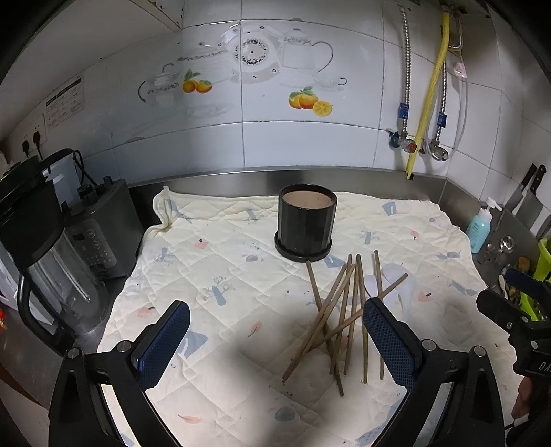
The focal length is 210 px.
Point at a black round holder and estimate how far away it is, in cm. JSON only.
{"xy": [307, 210], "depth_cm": 32.4}
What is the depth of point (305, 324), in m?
0.283
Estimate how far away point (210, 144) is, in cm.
42.0
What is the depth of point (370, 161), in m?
0.488
